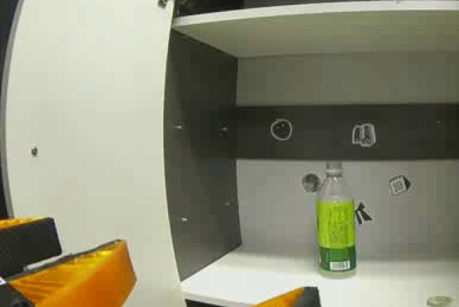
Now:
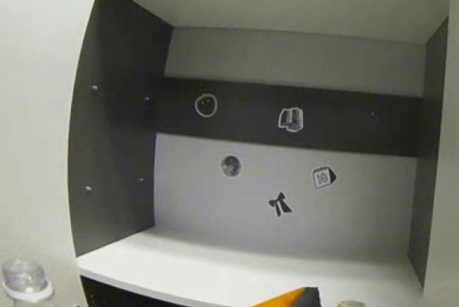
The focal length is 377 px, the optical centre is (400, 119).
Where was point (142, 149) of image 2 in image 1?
[225, 176]
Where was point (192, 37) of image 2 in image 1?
[257, 66]
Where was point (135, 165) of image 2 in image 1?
[220, 191]
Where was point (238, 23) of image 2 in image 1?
[301, 49]
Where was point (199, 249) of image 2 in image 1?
[290, 262]
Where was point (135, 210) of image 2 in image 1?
[224, 232]
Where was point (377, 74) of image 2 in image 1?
[440, 85]
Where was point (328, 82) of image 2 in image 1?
[394, 97]
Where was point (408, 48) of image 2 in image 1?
out of view
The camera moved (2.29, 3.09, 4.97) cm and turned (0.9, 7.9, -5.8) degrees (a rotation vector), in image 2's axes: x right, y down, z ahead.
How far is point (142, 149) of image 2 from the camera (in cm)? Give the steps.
Match in image 1: (225, 176)
Lens distortion: too large to triangulate
Depth: about 55.5 cm
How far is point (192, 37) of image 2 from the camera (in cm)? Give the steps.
Match in image 1: (257, 66)
Lens distortion: too large to triangulate
Depth: about 62.0 cm
